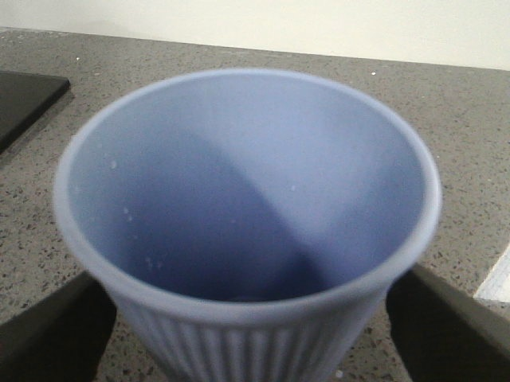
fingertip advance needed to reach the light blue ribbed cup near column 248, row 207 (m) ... 0.022
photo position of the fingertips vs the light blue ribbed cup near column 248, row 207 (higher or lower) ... lower
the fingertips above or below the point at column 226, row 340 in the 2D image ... above
